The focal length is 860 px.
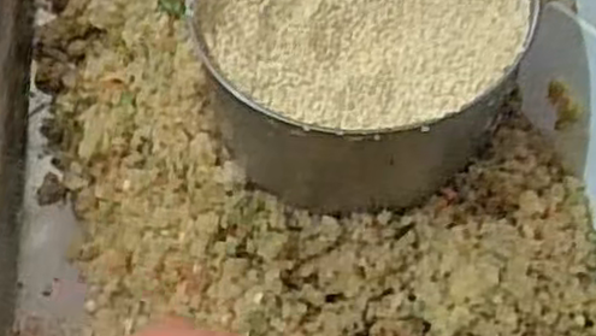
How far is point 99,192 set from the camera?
0.438m

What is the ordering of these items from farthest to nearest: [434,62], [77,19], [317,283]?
1. [77,19]
2. [317,283]
3. [434,62]

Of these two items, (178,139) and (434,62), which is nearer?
(434,62)

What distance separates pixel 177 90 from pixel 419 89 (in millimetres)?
138

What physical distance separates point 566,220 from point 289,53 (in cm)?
13.5

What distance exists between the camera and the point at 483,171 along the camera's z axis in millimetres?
380

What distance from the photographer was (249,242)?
40.1 centimetres

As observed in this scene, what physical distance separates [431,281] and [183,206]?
124mm

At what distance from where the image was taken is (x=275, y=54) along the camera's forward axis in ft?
1.183

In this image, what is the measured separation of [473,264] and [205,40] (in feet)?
0.491

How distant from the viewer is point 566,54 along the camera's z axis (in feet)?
1.265

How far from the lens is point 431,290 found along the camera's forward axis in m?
0.377

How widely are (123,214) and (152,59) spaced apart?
8.8 centimetres

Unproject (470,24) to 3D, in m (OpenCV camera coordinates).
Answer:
(0.070, -0.059, 0.362)

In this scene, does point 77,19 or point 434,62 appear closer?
point 434,62

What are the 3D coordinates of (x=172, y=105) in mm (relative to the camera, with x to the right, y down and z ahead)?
(-63, -31, 430)

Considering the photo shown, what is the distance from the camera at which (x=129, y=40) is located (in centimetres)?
47.8

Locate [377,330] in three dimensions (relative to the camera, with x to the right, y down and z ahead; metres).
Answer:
(0.034, 0.071, 0.378)

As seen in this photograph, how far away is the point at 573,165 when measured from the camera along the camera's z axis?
0.382m

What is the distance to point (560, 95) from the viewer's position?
38.8 centimetres

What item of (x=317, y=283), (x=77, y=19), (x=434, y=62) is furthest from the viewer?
(x=77, y=19)
